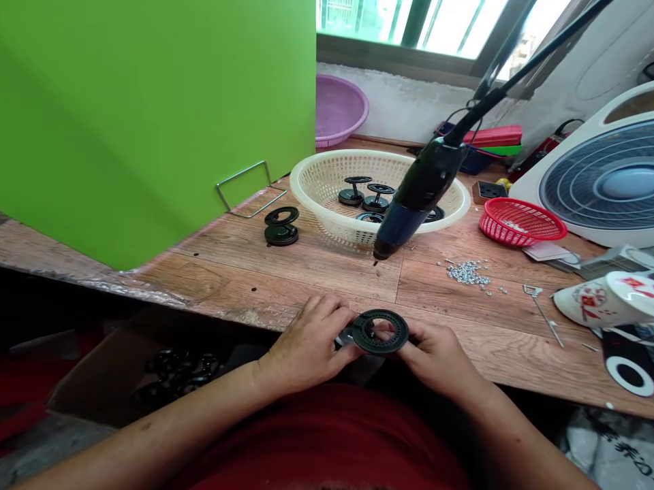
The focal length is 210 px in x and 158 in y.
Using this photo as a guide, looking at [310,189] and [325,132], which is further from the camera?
[325,132]

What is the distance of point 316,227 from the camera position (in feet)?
1.472

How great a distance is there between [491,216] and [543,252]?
146mm

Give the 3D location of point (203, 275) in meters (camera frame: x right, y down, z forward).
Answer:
(-0.190, 0.064, 0.361)

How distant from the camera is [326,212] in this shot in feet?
1.036

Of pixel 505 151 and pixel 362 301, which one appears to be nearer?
pixel 362 301

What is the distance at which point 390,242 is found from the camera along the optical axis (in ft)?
0.771

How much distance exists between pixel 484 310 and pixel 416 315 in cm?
12.0

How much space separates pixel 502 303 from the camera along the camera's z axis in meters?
0.334

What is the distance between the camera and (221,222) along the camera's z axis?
448 mm

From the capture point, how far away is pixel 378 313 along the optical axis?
239 mm

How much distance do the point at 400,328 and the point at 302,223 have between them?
1.070ft

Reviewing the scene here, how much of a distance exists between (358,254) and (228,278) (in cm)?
22.2

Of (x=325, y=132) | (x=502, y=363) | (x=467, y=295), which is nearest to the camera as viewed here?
(x=502, y=363)

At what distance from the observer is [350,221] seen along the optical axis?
30.2cm

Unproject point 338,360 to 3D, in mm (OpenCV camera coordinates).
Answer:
(13, 164, 231)

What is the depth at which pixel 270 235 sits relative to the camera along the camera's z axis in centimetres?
40.5

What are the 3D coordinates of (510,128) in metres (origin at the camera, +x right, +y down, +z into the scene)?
(0.552, -0.468, 0.579)

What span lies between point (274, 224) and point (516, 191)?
632 mm

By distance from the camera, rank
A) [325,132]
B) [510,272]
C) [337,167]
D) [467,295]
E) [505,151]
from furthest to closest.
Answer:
[325,132] → [505,151] → [337,167] → [510,272] → [467,295]

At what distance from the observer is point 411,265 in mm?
387

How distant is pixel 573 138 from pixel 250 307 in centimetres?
77.0

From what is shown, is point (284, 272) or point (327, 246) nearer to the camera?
point (284, 272)
